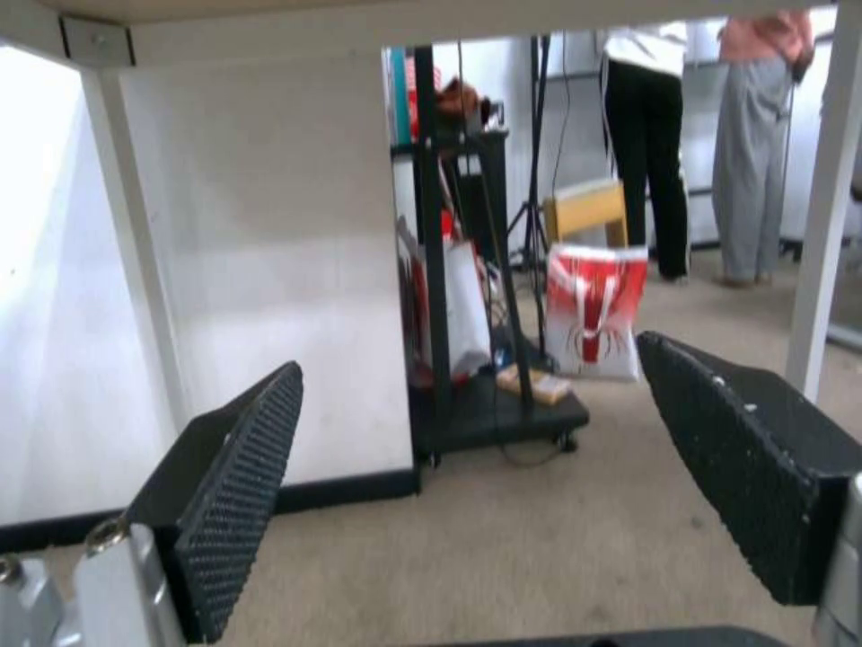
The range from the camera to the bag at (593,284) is 1.3 meters.
